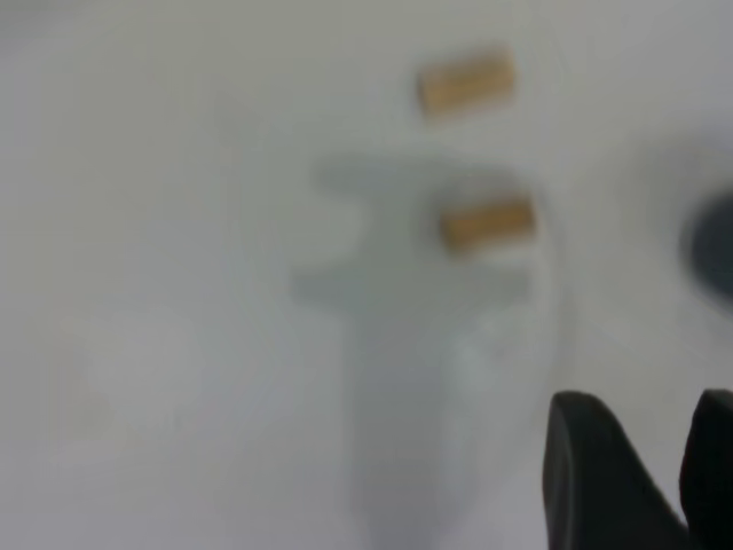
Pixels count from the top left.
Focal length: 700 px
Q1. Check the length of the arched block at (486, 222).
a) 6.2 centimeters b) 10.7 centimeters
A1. a) 6.2 centimeters

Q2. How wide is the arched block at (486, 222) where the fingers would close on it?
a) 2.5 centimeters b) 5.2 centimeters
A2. a) 2.5 centimeters

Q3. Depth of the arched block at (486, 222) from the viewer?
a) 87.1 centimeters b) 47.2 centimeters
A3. b) 47.2 centimeters

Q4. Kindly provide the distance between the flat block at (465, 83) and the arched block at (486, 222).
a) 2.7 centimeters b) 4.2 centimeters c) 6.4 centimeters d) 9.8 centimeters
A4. d) 9.8 centimeters

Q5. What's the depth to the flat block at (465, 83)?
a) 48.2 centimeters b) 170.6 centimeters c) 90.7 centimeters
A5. a) 48.2 centimeters

